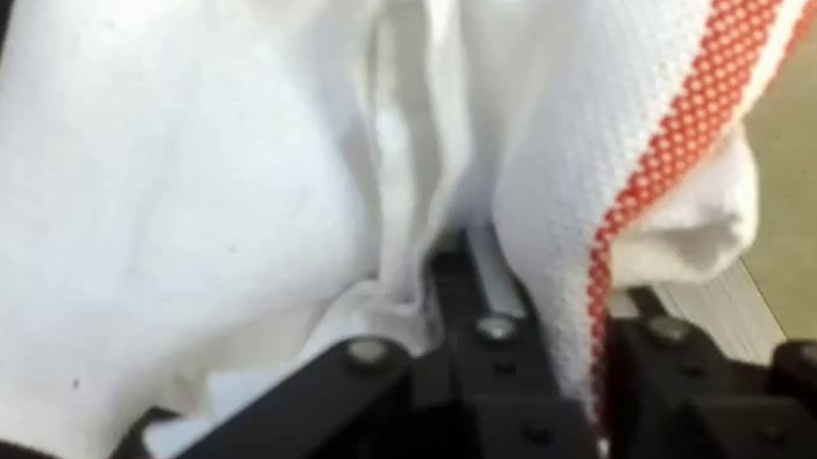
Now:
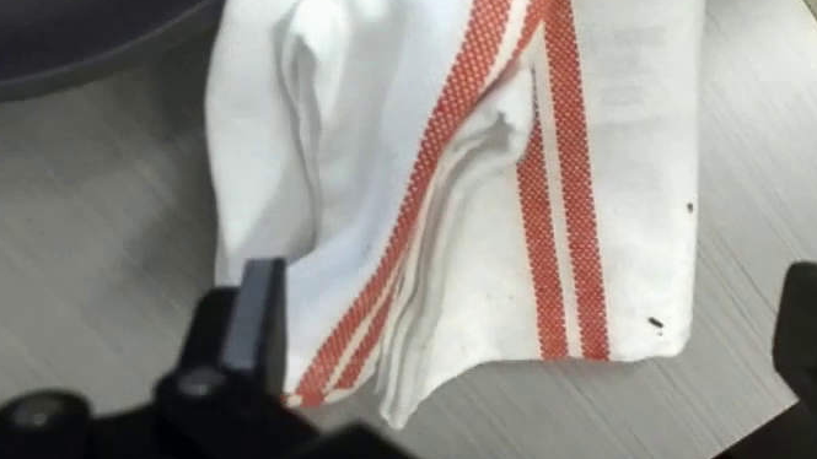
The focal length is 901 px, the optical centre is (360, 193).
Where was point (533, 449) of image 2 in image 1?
out of view
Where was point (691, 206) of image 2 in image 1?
out of view
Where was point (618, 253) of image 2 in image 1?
out of view
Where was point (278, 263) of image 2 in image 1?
on the gripper
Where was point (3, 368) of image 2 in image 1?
out of view
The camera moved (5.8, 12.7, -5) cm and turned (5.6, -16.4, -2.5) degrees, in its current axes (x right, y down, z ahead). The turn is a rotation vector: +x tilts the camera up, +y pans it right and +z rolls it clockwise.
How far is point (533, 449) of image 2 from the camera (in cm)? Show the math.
Same point in image 1: out of view, so can't triangulate
Depth ≈ 35.2 cm
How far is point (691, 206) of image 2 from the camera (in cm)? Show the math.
Same point in image 1: out of view, so can't triangulate
Depth ≈ 31.6 cm
